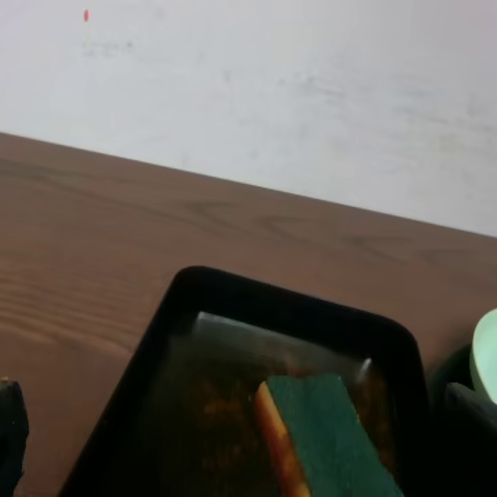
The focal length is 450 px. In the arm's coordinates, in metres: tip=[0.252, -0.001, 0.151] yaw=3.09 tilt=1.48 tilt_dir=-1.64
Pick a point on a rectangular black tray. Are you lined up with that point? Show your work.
Rectangular black tray: at (236, 330)
Spot straight below the gripper: below the image
Offset right in the image ~ 0.038 m
Offset up in the image ~ 0.207 m
Image right, in the arm's axes = (cos(yaw), sin(yaw)) = (cos(3.09), sin(3.09)) = (-0.999, 0.052)
Image up, in the arm's axes = (-sin(yaw), cos(yaw)) = (-0.052, -0.999)
Move = offset right * image right + offset up * image up = 0.038 * (-0.999, 0.052) + 0.207 * (-0.052, -0.999) = (-0.049, -0.205) m
Goal = tip + move = (0.252, -0.001) + (-0.049, -0.205) = (0.203, -0.206) m
Distance to move = sqrt((-0.049)**2 + (-0.205)**2) = 0.211 m
Lined up (within 0.02 m)? 0.211 >= 0.02, so no
